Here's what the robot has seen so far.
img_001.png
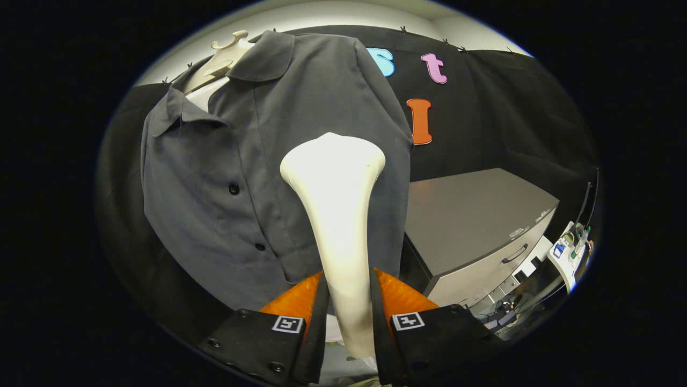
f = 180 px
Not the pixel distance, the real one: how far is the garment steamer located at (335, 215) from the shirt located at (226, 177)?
170 millimetres
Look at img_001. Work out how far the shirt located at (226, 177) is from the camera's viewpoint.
189 millimetres
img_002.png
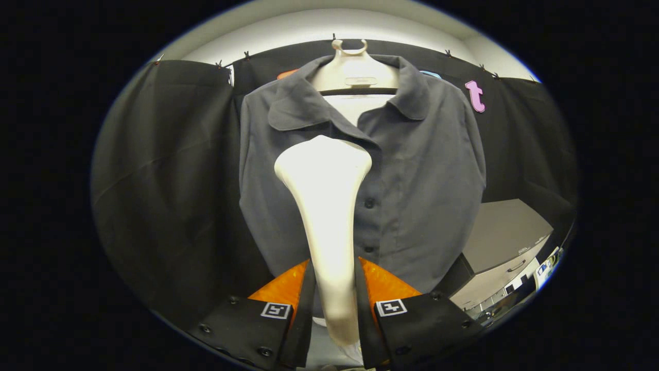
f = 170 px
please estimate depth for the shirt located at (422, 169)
248 millimetres
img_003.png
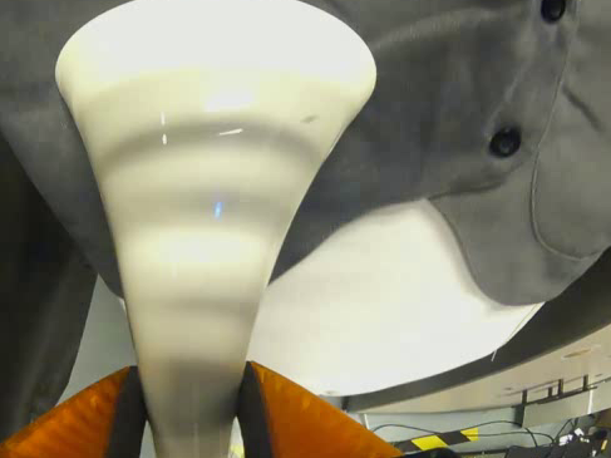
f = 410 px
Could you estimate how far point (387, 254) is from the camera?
231 millimetres
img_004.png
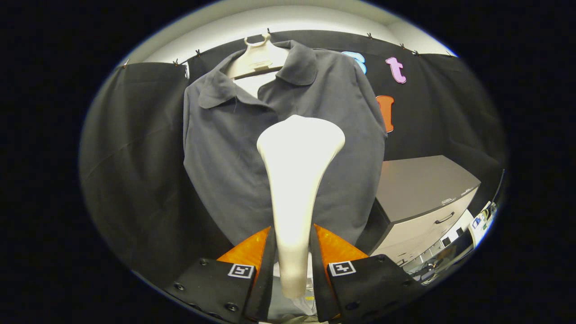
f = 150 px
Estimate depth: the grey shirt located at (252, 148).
288 millimetres
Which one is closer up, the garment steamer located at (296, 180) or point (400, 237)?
the garment steamer located at (296, 180)
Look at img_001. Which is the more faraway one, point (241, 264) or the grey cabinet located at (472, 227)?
the grey cabinet located at (472, 227)
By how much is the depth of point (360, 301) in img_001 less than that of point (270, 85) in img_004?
123 millimetres
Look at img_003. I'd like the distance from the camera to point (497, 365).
438 millimetres
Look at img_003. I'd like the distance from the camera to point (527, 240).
218 millimetres
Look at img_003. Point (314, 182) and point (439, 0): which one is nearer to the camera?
point (439, 0)
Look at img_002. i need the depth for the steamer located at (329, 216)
129 millimetres
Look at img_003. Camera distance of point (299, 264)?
236 millimetres
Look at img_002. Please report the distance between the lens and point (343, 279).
119 millimetres
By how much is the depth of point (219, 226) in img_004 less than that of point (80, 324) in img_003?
813 millimetres
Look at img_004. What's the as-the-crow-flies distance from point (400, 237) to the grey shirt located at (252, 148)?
475 millimetres
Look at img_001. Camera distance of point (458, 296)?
328 millimetres
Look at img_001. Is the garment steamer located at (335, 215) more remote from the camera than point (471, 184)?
no
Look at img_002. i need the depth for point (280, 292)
85 millimetres
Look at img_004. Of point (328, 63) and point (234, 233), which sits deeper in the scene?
point (234, 233)
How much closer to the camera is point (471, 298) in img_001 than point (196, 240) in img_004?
284 millimetres
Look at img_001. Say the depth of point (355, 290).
119 millimetres
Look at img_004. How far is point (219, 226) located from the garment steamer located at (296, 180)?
344 millimetres
